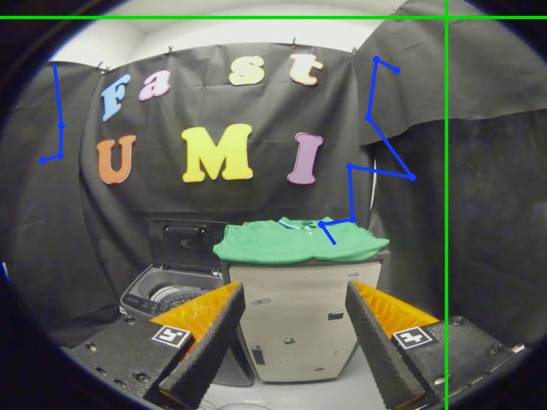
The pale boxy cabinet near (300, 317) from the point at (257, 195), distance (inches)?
28.5
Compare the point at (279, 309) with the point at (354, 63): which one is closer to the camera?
point at (279, 309)
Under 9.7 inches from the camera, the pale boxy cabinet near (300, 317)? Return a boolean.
False
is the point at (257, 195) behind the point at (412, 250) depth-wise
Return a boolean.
True
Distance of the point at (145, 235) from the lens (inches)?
40.1
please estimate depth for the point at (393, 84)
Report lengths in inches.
23.9
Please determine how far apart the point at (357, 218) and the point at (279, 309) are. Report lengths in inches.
29.6
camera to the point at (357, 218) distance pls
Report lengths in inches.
39.6
